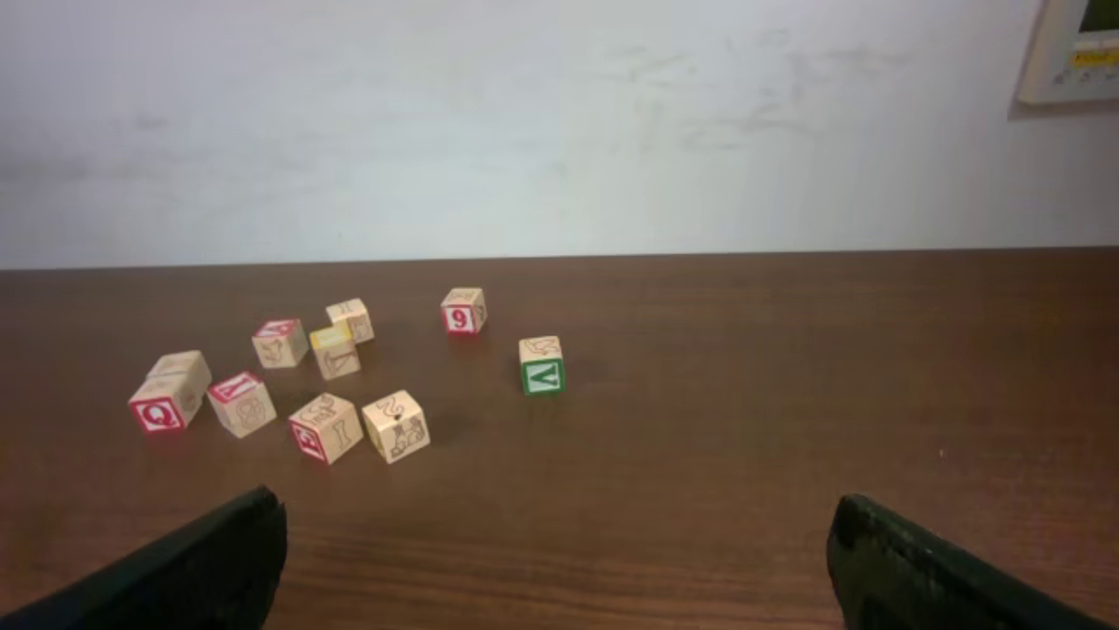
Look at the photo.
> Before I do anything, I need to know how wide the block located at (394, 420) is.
36 mm
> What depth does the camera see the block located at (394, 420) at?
354 mm
